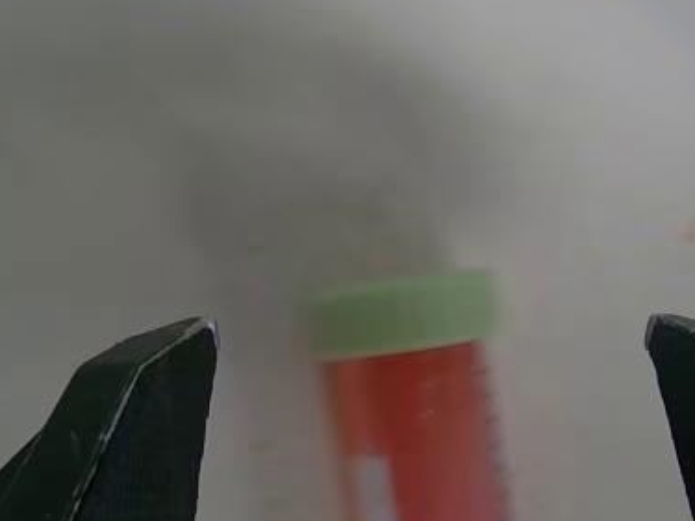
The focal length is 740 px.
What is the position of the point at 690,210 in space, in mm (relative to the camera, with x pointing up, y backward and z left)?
(12, -167, -79)

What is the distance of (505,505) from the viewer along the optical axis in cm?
14.0

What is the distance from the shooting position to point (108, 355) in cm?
8.2

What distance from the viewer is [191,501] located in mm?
89

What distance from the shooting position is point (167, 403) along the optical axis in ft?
0.270

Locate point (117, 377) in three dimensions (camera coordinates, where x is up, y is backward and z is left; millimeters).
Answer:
(-12, -74, 23)

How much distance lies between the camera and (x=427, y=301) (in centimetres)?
13.3

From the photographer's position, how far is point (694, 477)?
0.287ft

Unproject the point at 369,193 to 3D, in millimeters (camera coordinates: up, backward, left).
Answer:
(13, -149, -4)

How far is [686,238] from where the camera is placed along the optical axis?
16.5 centimetres

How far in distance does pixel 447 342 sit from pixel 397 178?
0.119 feet

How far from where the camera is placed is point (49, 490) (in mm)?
62

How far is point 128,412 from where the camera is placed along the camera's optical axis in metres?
0.071
